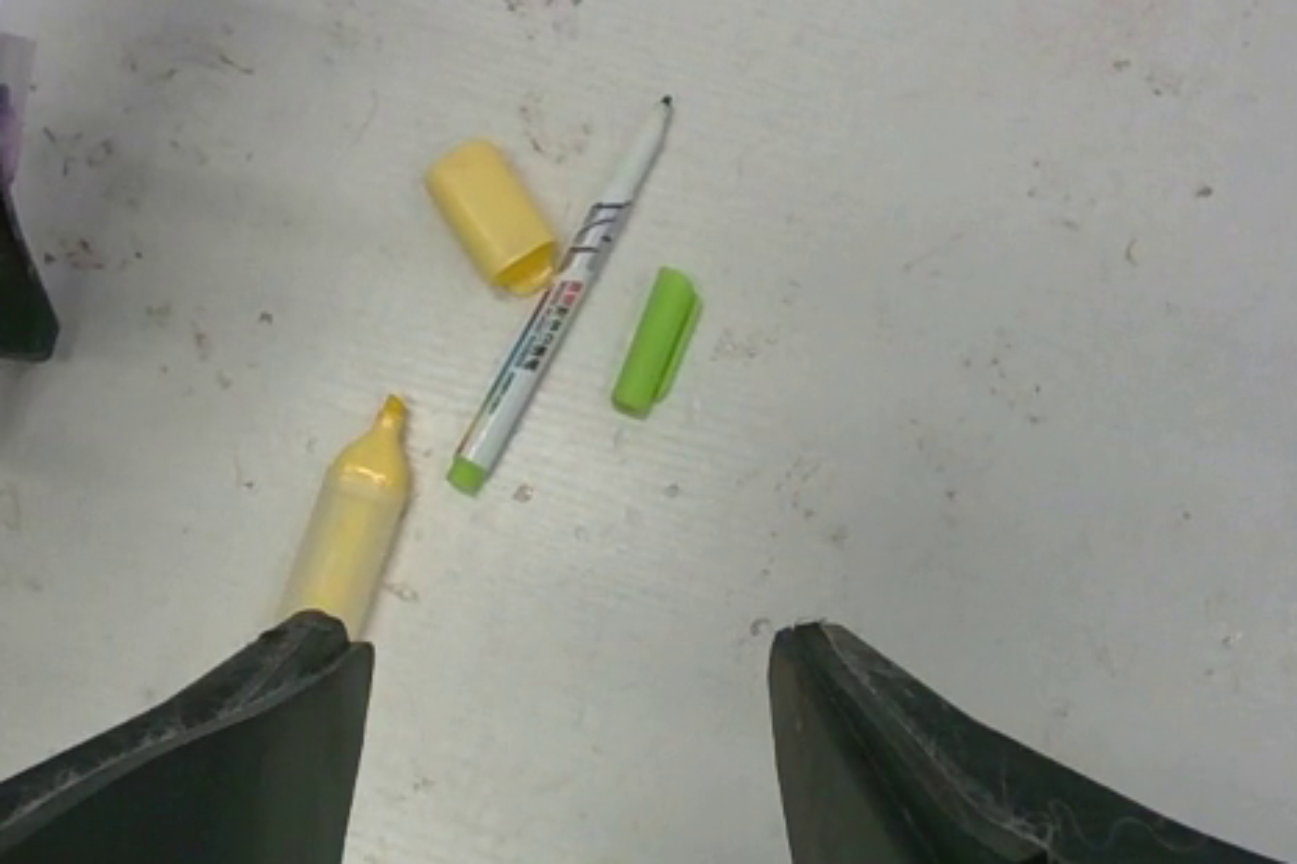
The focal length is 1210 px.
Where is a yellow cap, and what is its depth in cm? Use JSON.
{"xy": [490, 209], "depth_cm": 34.6}
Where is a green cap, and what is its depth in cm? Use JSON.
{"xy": [656, 337], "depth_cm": 34.8}
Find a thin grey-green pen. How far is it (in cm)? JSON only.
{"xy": [562, 306], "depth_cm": 35.1}
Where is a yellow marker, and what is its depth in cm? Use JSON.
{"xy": [345, 529], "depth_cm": 33.9}
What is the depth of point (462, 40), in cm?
37.2
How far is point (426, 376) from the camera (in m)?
0.358
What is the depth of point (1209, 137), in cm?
35.8
